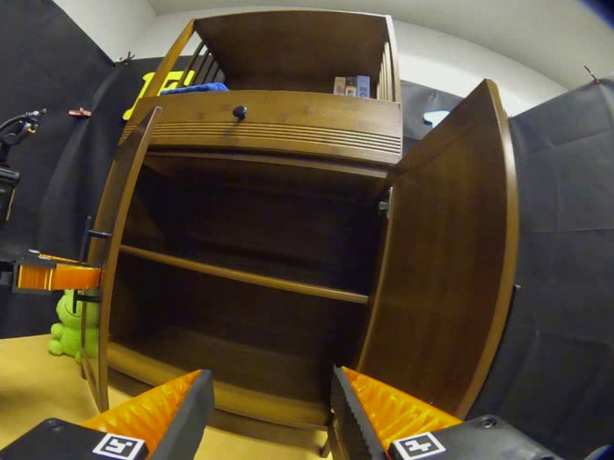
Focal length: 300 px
Q: Figure out whether the brown wooden shoe cabinet at (279, 125) or point (272, 309) is nearer the camera.
A: The nearer one is the brown wooden shoe cabinet at (279, 125).
Q: i need the depth for point (470, 319)
No need to be exact.
A: Maybe 176 millimetres.
Q: How much distance lies between point (292, 421) and the brown wooden shoe cabinet at (279, 125), point to point? No need to be exact.
A: The distance is about 654 millimetres.
Q: Measure how far point (470, 319) and point (219, 32) are from each other. No need to be exact.
A: Estimated: 1106 millimetres.
Q: Which is closer to where the photo was taken from, point (95, 81) or point (170, 108)?
A: Pretty sure it's point (170, 108).
Q: Determine the distance from point (272, 309) to point (170, 108). No need to be exact.
A: About 662 millimetres.
Q: From this vantage point, how far off is point (426, 236)? No need to be exact.
A: It's roughly 298 millimetres from the lens.
Q: From where this photo was taken, how far away is point (219, 32)? No need to be exact.
A: It's roughly 763 millimetres from the lens.
